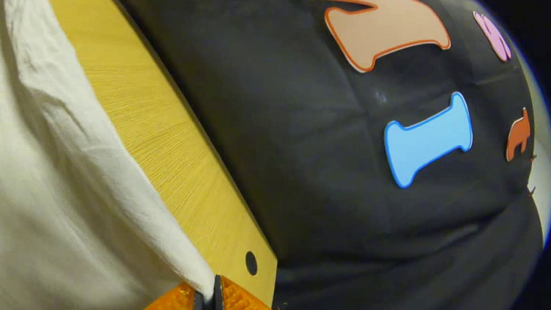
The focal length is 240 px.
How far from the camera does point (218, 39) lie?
405 millimetres

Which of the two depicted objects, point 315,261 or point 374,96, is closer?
point 374,96

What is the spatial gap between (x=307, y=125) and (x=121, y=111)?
328mm

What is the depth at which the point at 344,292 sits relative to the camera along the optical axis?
61.2 cm

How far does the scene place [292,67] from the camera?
41.8 cm

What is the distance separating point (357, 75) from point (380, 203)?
0.317 meters

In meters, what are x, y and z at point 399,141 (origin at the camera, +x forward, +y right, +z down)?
(0.447, 0.267, -0.040)

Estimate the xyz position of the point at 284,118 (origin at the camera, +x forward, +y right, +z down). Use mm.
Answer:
(454, 20, -80)

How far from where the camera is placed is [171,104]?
395 mm

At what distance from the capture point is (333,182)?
0.495 metres

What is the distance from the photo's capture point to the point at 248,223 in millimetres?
500

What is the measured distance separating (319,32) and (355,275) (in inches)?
28.71

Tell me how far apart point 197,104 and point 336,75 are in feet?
0.952

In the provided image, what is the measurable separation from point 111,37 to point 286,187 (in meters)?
0.496

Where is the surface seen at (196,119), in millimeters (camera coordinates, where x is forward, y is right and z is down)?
(472, -163, -87)

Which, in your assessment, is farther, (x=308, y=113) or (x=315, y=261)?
(x=315, y=261)

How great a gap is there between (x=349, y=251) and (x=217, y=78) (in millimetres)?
580

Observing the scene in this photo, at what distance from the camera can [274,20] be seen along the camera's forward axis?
382 mm

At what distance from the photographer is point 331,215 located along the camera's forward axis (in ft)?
1.724

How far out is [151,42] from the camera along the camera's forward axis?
41.9 centimetres
